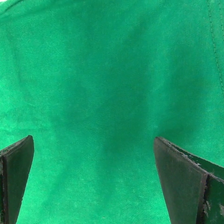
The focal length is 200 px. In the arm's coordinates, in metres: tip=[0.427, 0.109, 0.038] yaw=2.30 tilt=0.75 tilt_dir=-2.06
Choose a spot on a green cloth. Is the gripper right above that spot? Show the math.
Green cloth: at (96, 70)
Spot straight below the gripper: (99, 135)
Error right in the image: about -0.002 m
Error up in the image: about 0.052 m
Image right, in the arm's axes = (cos(yaw), sin(yaw)) = (cos(2.30), sin(2.30)) = (-0.666, 0.746)
Image up, in the arm's axes = (-sin(yaw), cos(yaw)) = (-0.746, -0.666)
Move = error right * image right + error up * image up = -0.002 * (-0.666, 0.746) + 0.052 * (-0.746, -0.666) = (-0.037, -0.036) m
New position = tip + move = (0.427, 0.109) + (-0.037, -0.036) = (0.390, 0.073) m
Distance to move = sqrt((-0.037)^2 + (-0.036)^2) = 0.052 m
Lined up (within 0.02 m)? 0.052 >= 0.02, so no
